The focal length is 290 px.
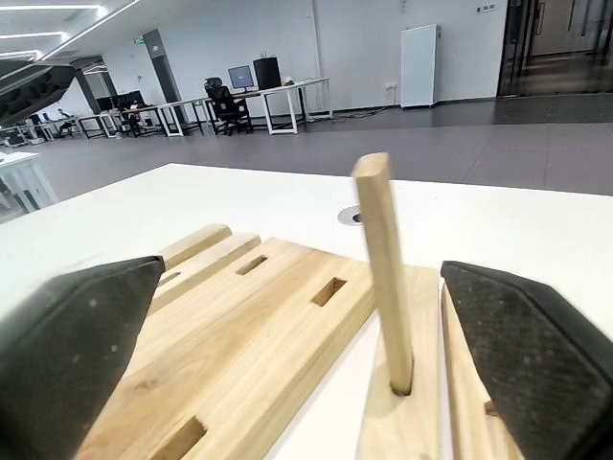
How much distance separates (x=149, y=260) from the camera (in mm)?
89

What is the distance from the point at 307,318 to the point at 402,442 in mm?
86

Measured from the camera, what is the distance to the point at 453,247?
0.927 feet

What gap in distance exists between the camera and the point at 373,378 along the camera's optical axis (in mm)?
164

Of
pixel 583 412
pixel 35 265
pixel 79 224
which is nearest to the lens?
pixel 583 412

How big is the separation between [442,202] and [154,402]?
0.360 meters

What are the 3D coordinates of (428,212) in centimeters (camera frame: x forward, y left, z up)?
(35.2, -14.9, 4.1)

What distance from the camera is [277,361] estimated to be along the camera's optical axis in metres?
0.170

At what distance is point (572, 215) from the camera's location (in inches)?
11.74

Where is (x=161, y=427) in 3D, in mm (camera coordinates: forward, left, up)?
(147, 73, -92)

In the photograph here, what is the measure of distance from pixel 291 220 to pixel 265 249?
115 mm

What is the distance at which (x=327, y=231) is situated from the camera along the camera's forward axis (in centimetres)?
35.3

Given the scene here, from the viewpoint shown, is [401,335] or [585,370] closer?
[585,370]

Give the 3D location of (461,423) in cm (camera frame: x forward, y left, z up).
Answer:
(13.2, -7.1, -8.0)

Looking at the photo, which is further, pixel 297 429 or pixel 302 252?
pixel 302 252

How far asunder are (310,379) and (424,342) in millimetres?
71

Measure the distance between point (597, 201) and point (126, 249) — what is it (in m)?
0.566

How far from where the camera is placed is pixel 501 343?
0.068m

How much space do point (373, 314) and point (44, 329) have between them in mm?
197

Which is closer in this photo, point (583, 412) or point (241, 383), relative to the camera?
point (583, 412)

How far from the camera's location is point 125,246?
15.81 inches

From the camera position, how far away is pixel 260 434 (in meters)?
0.145

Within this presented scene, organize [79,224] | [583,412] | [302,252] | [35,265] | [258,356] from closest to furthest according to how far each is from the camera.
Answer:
[583,412]
[258,356]
[302,252]
[35,265]
[79,224]
